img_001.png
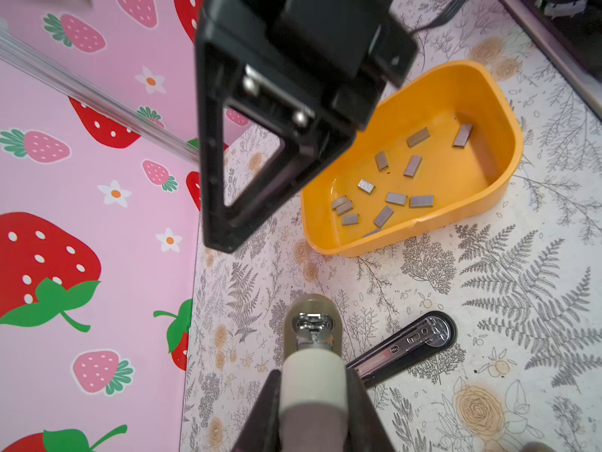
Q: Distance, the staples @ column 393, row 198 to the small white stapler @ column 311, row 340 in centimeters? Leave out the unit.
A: 27.8
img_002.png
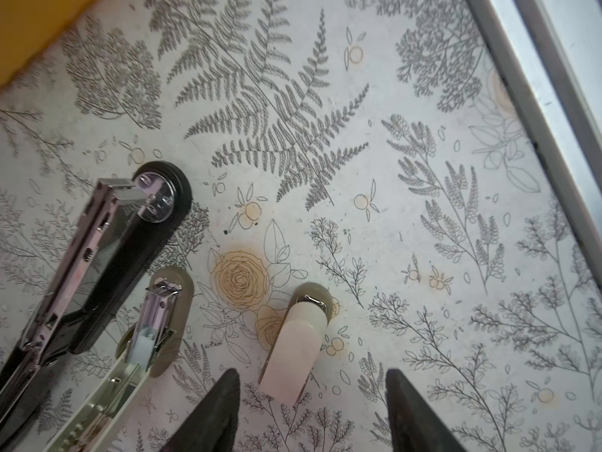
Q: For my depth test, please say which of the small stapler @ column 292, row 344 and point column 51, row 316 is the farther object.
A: point column 51, row 316
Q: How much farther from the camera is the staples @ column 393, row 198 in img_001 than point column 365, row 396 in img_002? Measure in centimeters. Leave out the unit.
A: 16.9
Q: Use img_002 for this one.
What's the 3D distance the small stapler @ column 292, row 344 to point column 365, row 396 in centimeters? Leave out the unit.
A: 8.1
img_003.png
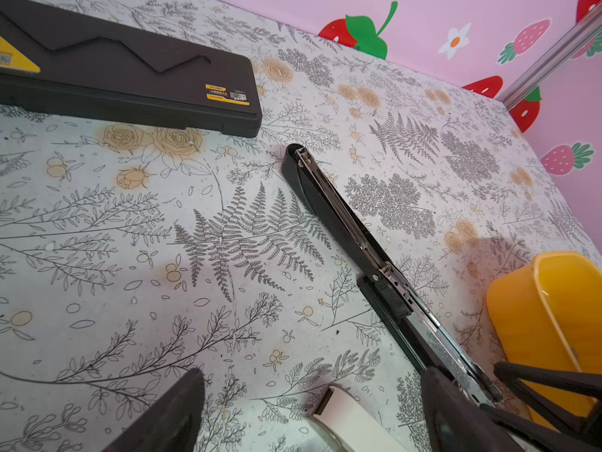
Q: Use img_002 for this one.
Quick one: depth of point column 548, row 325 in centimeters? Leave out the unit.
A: 13.8
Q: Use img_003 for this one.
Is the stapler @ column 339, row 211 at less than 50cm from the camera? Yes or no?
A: Yes.
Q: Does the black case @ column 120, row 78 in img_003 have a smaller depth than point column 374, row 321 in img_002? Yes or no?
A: No.
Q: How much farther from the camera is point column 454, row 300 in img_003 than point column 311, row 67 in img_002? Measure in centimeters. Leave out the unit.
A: 13.1
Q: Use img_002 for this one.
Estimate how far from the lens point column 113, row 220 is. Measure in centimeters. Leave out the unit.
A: 13.8
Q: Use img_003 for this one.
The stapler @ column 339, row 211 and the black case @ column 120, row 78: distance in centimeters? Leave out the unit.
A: 21.0
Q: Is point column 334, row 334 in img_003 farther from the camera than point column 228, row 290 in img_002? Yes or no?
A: Yes.
